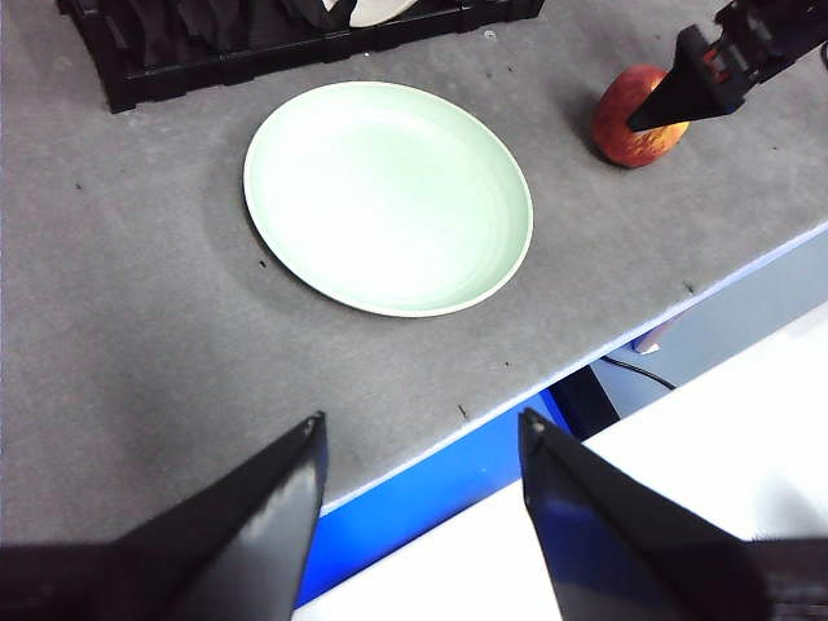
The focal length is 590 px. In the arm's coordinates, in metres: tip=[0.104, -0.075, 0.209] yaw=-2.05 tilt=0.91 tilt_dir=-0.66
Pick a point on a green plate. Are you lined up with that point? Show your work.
Green plate: at (386, 197)
Spot straight below the gripper: (333, 562)
Gap right in the picture ≈ 0.017 m
Gap up in the picture ≈ 0.241 m
Picture right, in the arm's axes = (cos(yaw), sin(yaw)) = (cos(-2.05), sin(-2.05)) = (-0.461, -0.887)
Picture up, in the arm's axes = (-sin(yaw), cos(yaw)) = (0.887, -0.461)
Move = gap right × picture right + gap up × picture up = 0.017 × (-0.461, -0.887) + 0.241 × (0.887, -0.461) = (0.206, -0.126) m
Goal = tip + move = (0.104, -0.075) + (0.206, -0.126) = (0.310, -0.201) m
Length of the move = √(0.206² + (-0.126)²) = 0.241 m
Lined up (within 0.02 m)? 0.241 ≥ 0.02, so no
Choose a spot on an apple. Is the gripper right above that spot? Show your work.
Apple: at (634, 149)
Spot straight below the gripper: (333, 562)
Gap right in the picture ≈ 0.211 m
Gap up in the picture ≈ 0.307 m
Picture right, in the arm's axes = (cos(yaw), sin(yaw)) = (cos(-2.05), sin(-2.05)) = (-0.461, -0.887)
Picture up, in the arm's axes = (-sin(yaw), cos(yaw)) = (0.887, -0.461)
Move = gap right × picture right + gap up × picture up = 0.211 × (-0.461, -0.887) + 0.307 × (0.887, -0.461) = (0.175, -0.329) m
Goal = tip + move = (0.104, -0.075) + (0.175, -0.329) = (0.279, -0.404) m
Length of the move = √(0.175² + (-0.329)²) = 0.373 m
Lined up (within 0.02 m)? 0.373 ≥ 0.02, so no
